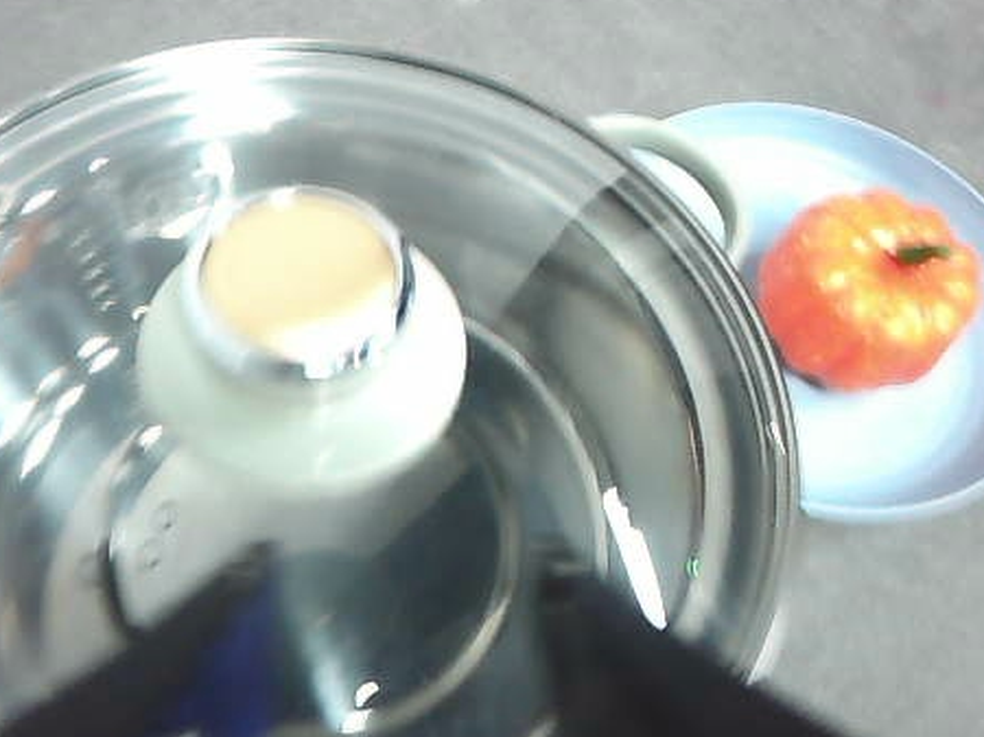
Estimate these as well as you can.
the pumpkin physical width: 7 cm
far object the lid at <611, 429> vs the pumpkin: the pumpkin
distance between the pumpkin at <867, 283> and the plate at <921, 447>: 8 cm
range to the plate: 39 cm
